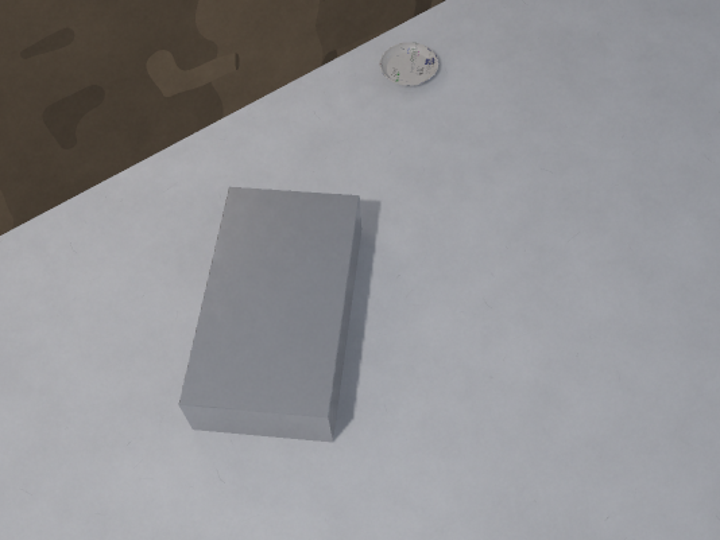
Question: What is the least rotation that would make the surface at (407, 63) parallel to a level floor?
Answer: 0°

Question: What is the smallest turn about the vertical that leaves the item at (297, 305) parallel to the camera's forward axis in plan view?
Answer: 10°

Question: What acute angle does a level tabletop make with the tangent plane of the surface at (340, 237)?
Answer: 0°

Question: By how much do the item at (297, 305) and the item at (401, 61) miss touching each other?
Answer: 7.2 inches

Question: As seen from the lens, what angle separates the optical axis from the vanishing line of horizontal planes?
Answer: 58°

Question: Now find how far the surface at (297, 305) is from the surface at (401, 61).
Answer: 13.8 inches

